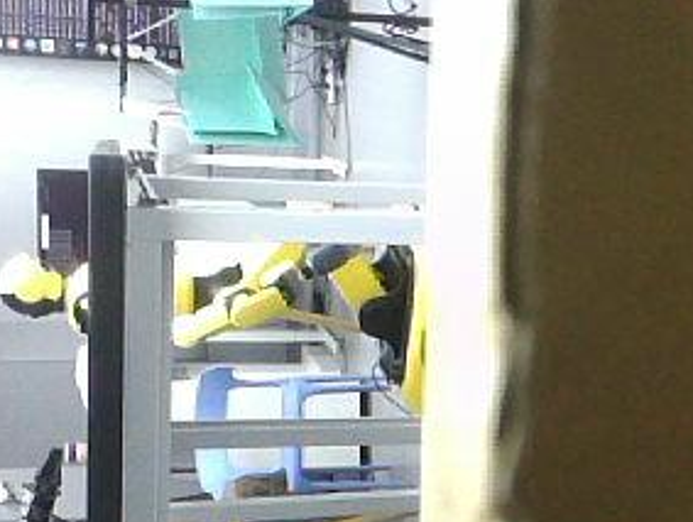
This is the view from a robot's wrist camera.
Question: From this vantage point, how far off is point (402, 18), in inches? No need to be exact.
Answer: 125 in or so.

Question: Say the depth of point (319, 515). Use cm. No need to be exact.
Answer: It's about 263 cm away.

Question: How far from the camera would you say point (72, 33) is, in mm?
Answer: 4266 mm.

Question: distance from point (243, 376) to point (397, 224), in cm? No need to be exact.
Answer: Estimated: 190 cm.

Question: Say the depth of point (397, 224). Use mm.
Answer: I'd estimate 1706 mm.

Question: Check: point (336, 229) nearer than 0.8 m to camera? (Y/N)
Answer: N.

